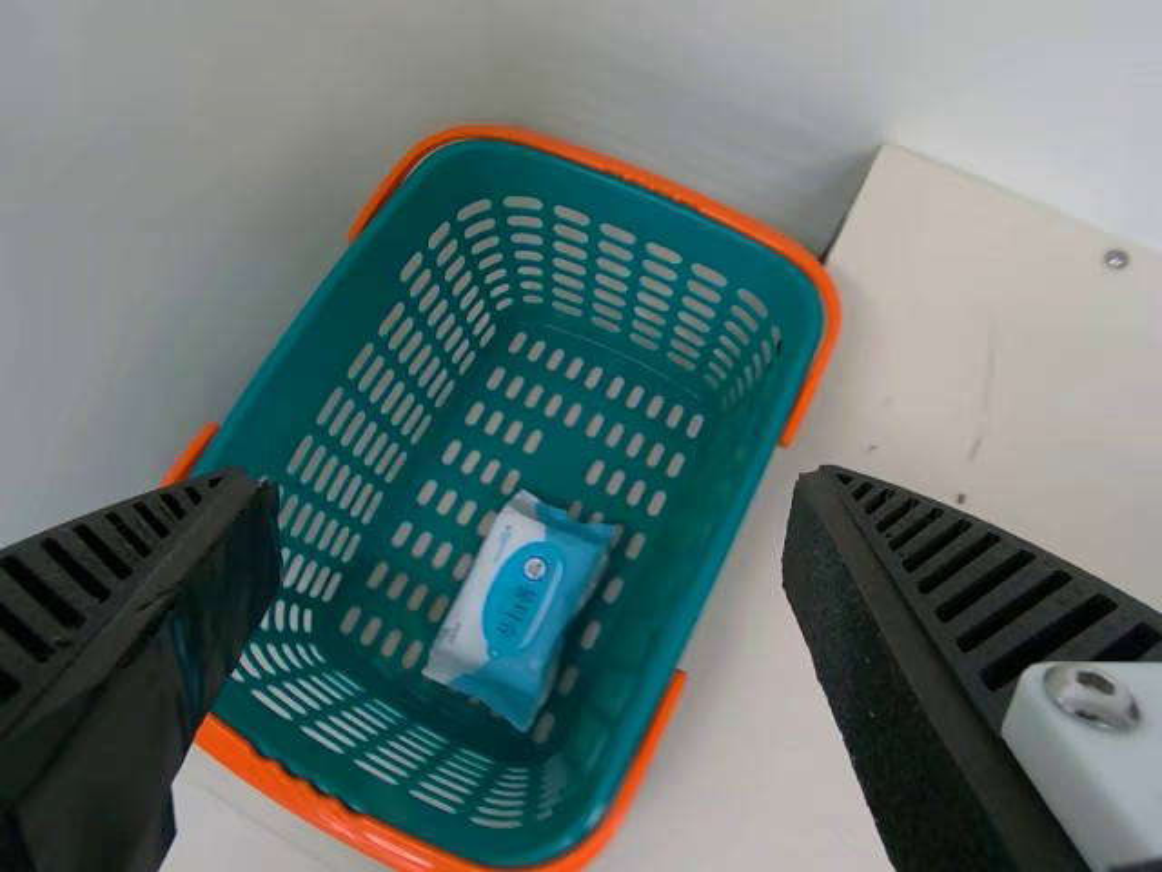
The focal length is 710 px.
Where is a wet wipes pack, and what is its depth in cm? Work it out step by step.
Location: (518, 609)
Edge pixels: (476, 700), (563, 511)
Span in the image = √((563 − 476)² + (700 − 511)²) = 208 px
Physical span ≈ 14.4 cm
Depth = focal length × physical span / span in the image = 710 × 14.4 / 208 = 49.2 cm
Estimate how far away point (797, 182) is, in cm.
56.4
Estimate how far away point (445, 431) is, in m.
0.572
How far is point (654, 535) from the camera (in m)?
0.544
